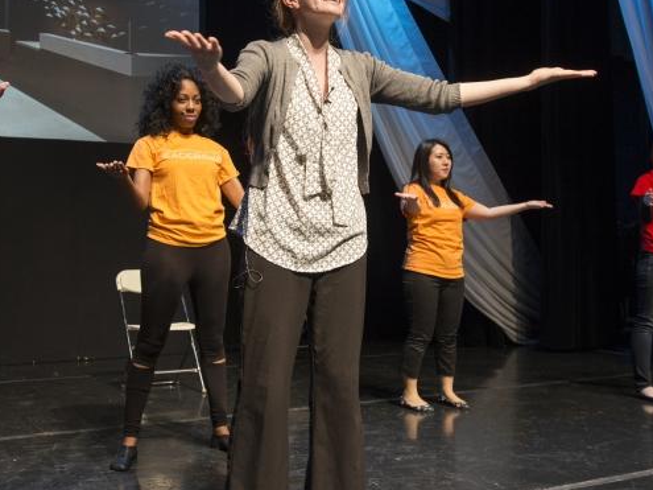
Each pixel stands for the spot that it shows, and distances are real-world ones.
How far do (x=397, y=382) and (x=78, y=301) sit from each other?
2283 mm

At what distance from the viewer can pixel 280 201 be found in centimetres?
209

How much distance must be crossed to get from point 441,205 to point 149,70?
252 centimetres

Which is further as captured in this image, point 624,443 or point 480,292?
point 480,292

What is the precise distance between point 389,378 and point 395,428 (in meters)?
1.50

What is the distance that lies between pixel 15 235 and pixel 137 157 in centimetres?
290

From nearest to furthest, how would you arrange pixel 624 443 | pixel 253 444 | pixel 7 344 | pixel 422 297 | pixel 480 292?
pixel 253 444 < pixel 624 443 < pixel 422 297 < pixel 7 344 < pixel 480 292

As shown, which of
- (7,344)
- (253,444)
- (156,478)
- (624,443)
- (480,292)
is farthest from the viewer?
(480,292)

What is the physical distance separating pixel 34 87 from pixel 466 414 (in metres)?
3.42

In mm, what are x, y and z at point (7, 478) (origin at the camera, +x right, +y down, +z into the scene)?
(-1098, 805, 2968)

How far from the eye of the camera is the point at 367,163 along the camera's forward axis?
2205 mm

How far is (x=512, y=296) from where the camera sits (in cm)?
694

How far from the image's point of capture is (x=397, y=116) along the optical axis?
20.9 ft

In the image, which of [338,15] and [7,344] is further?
[7,344]

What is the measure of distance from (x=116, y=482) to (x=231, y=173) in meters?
1.22

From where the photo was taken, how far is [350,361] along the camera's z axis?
83.7 inches

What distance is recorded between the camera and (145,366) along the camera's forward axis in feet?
10.5

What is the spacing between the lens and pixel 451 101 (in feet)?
7.31

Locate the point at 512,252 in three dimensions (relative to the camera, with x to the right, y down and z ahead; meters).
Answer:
(1.44, 0.06, 6.92)

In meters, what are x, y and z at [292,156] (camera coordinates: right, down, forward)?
(-0.08, -0.21, 2.09)

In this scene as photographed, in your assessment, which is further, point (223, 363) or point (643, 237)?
point (643, 237)

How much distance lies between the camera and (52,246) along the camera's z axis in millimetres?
5865

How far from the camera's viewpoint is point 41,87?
5594mm
